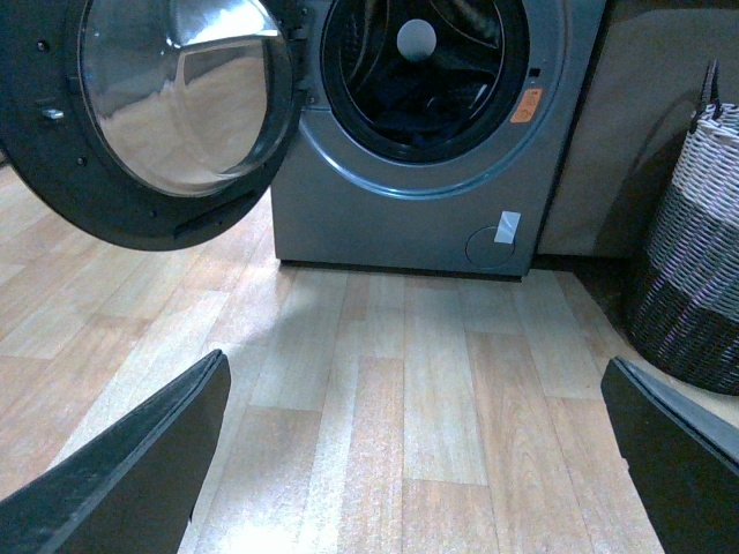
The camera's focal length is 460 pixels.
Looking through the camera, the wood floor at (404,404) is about 797 millimetres away.
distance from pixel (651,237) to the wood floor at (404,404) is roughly 597 millimetres
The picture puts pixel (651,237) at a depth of 911 millimetres.
